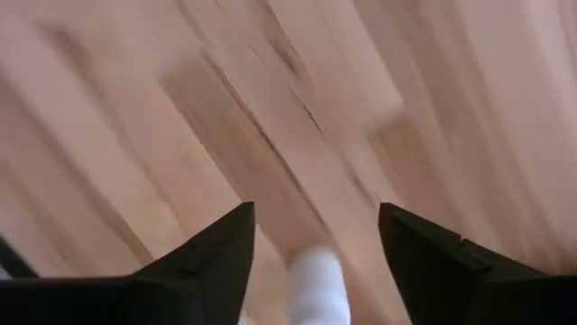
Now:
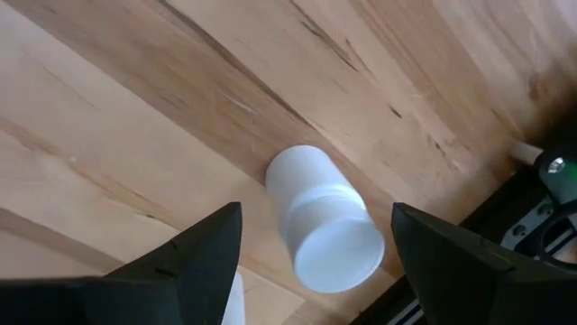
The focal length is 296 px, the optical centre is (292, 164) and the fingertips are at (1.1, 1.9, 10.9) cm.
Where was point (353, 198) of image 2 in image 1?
[344, 311]
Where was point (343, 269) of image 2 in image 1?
out of view
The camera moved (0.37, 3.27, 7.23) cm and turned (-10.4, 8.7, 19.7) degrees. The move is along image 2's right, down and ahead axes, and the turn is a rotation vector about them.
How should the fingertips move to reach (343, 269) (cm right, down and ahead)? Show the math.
Same point in image 1: out of view, so can't triangulate
Depth ≈ 11.1 cm
Right of the camera = (x - centre x) · depth / focal length = (343 - 292) · 11.1 / 296 = 1.9 cm
Down from the camera = (y - centre y) · depth / focal length = (269 - 164) · 11.1 / 296 = 3.9 cm
Offset = (right, down, depth) - fingertips = (1.9, 3.9, 11.1) - (1.1, 1.9, 10.9) = (0.8, 2.0, 0.2) cm
Between the fingers? no
